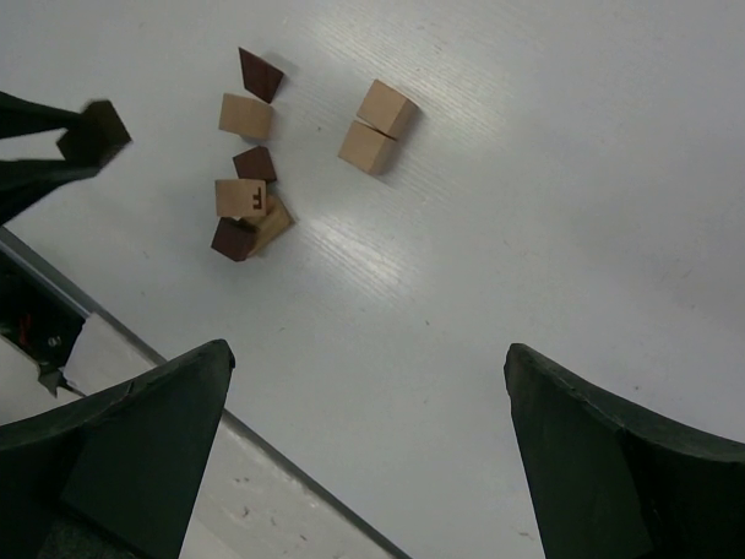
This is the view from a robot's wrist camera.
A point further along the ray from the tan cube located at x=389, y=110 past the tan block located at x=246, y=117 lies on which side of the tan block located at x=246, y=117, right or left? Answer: left
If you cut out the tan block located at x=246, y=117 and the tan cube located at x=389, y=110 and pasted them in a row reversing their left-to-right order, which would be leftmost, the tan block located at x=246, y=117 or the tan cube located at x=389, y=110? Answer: the tan cube
